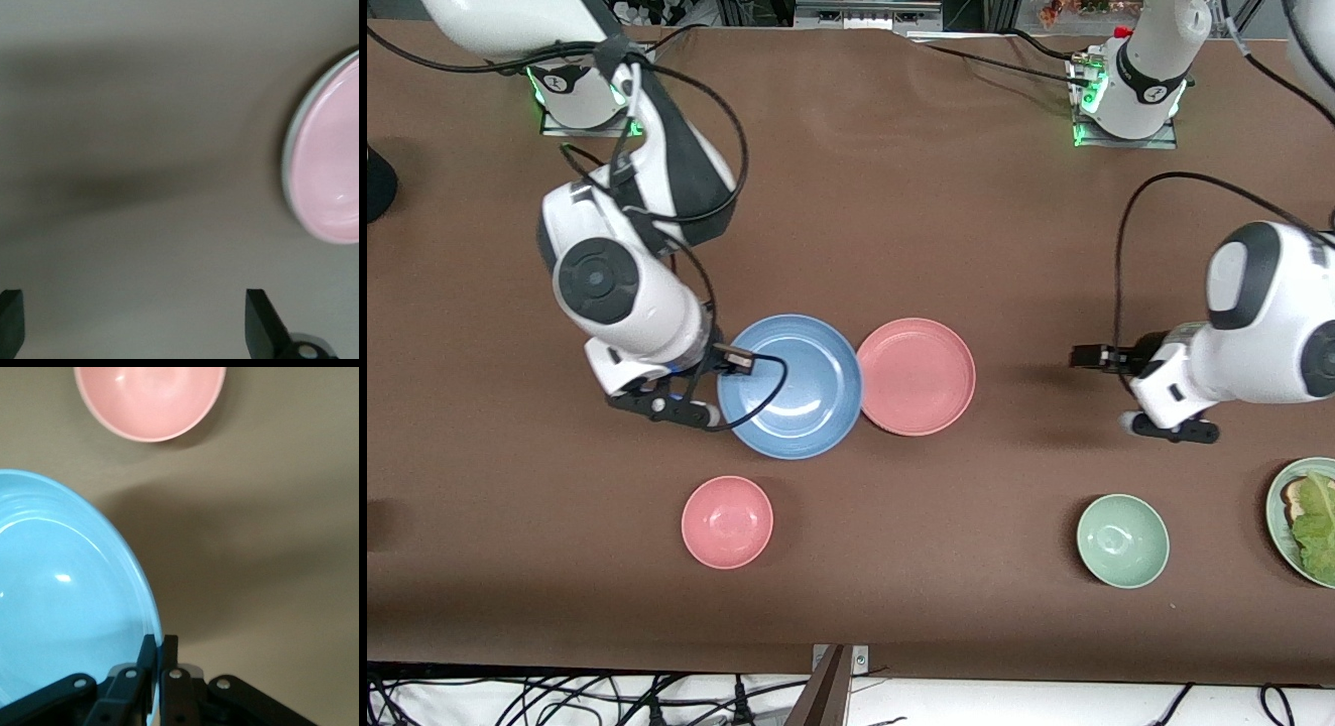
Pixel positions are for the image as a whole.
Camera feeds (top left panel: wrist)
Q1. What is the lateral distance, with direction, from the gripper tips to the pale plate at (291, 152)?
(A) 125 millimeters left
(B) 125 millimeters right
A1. B

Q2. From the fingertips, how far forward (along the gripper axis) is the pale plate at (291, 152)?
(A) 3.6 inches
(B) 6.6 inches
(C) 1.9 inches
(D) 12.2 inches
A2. B

